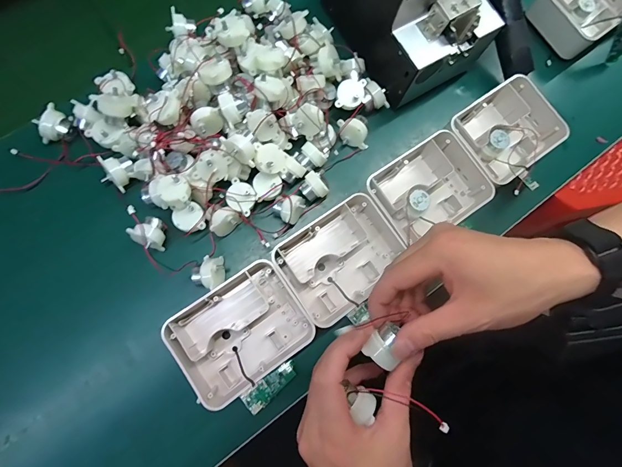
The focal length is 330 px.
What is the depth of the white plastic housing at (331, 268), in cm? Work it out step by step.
Opposite edges: (293, 293), (392, 227)
True span: about 13.0 cm
Span in pixels = sqrt((392 - 293)^2 + (293 - 227)^2) = 119 px
Depth = focal length * true span / span in pixels = 330 * 13.0 / 119 = 36.1 cm
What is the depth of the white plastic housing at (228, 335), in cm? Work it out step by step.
Opposite edges: (183, 373), (295, 297)
True span: about 14.1 cm
Span in pixels = sqrt((295 - 183)^2 + (373 - 297)^2) = 135 px
Depth = focal length * true span / span in pixels = 330 * 14.1 / 135 = 34.5 cm
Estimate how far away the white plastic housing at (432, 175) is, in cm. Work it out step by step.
Opposite edges: (387, 218), (472, 158)
True span: about 12.0 cm
Span in pixels = sqrt((472 - 387)^2 + (218 - 158)^2) = 104 px
Depth = focal length * true span / span in pixels = 330 * 12.0 / 104 = 38.1 cm
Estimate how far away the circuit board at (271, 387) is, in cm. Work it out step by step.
Opposite edges: (244, 404), (293, 362)
True span: about 6.5 cm
Span in pixels = sqrt((293 - 244)^2 + (404 - 362)^2) = 65 px
Depth = focal length * true span / span in pixels = 330 * 6.5 / 65 = 33.0 cm
